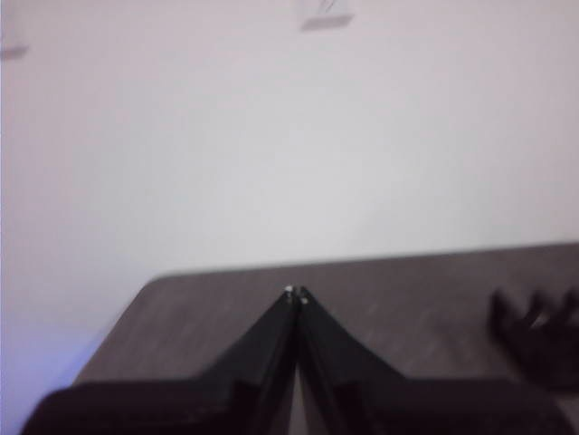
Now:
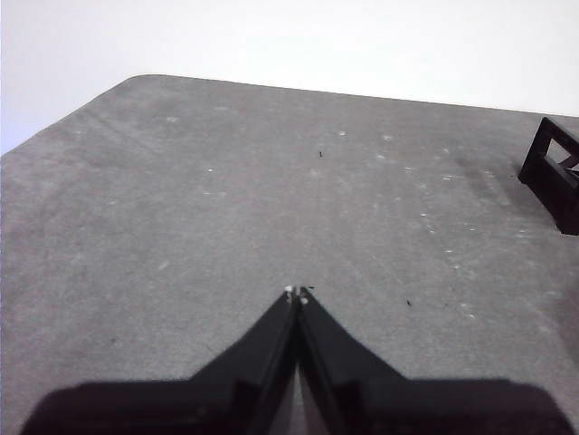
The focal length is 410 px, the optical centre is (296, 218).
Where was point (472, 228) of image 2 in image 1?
hidden
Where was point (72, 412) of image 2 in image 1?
on the gripper
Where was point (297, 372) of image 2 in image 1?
on the gripper
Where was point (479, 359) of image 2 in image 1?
out of view
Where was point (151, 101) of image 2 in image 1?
[169, 309]
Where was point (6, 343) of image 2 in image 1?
out of view
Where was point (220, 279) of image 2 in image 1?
out of view
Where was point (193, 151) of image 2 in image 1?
hidden
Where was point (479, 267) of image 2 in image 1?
out of view
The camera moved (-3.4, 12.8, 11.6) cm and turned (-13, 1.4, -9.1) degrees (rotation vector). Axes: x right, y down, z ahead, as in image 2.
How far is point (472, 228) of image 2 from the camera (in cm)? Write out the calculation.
Match in image 1: hidden, so can't triangulate
Depth: about 39.4 cm
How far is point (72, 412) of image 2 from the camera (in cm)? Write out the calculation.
Match in image 1: it moves with the camera, so can't triangulate
Depth: about 5.2 cm
